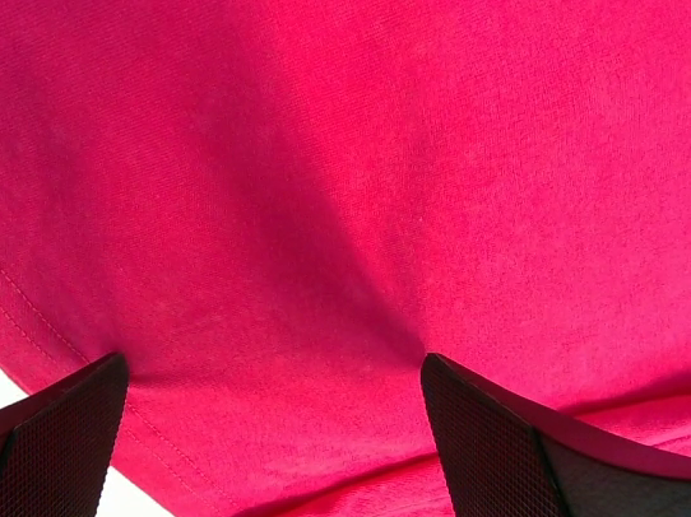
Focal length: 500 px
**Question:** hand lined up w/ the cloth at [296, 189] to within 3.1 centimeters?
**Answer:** no

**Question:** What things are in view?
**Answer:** A pinkish-red piece of fabric, two dark gripper fingers and a bit of white surface are in view.

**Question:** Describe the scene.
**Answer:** A close-up view shows bright pinkish-red fabric filling most of the frame, with soft folds and shadows across it. Two dark, textured gripper fingers reach in from the bottom. A small patch of white surface shows at the lower left.

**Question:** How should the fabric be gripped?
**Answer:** Pinch a fold or an edge gently and lift slowly so the fabric doesn't slip or snag.

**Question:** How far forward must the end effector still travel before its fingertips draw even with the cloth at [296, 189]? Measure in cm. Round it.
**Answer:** roughly 2 centimeters

